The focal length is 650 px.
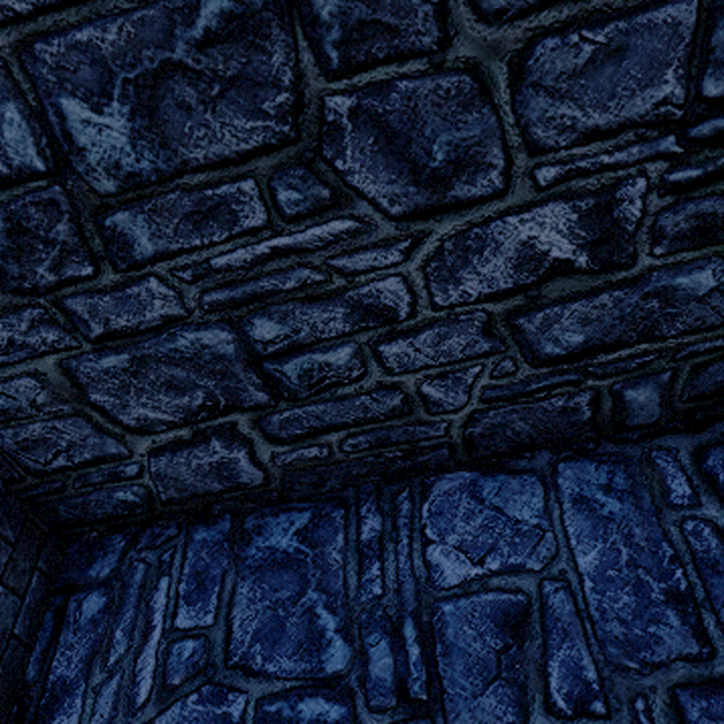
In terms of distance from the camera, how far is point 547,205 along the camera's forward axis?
239 cm

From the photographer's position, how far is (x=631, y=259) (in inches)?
101

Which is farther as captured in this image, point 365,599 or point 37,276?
point 365,599

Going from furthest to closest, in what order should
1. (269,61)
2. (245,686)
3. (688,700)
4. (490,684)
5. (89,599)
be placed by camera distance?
(89,599)
(245,686)
(490,684)
(688,700)
(269,61)

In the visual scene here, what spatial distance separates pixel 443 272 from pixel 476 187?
36cm

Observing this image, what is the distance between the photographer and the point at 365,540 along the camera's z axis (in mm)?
3169

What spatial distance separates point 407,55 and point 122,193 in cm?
108

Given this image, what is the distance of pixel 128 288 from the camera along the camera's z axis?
2546mm

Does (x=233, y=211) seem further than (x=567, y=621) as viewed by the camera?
No

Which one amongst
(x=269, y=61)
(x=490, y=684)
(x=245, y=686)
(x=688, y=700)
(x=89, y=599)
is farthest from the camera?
(x=89, y=599)

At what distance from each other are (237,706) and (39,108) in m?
2.45

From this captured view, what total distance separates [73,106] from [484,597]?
2462 mm

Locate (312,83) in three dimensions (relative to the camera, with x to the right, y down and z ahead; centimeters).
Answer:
(-16, -88, 207)

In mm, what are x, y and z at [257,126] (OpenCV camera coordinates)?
(-347, -777, 2151)

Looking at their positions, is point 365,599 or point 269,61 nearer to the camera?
point 269,61

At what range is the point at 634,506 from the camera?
9.60ft

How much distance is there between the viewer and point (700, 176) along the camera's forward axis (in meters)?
2.34

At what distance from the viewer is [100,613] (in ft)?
10.7

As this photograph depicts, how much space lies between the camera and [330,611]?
2.94 m

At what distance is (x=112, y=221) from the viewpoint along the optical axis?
7.72 feet

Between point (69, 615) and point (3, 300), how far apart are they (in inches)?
69.0

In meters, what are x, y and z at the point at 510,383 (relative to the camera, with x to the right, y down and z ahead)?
(0.67, 0.10, 2.97)

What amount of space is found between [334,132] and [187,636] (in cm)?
237
